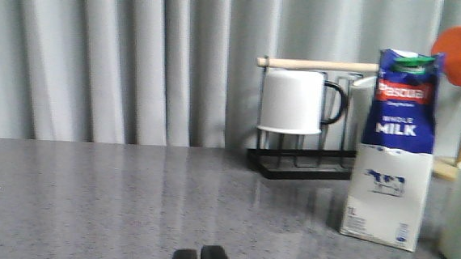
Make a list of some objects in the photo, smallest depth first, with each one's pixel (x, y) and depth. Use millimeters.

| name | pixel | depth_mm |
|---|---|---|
| milk carton | [392, 170] | 414 |
| white container | [387, 190] | 424 |
| white mug | [291, 102] | 582 |
| wooden stick | [261, 61] | 634 |
| black dish rack | [280, 162] | 700 |
| wooden stick | [443, 167] | 727 |

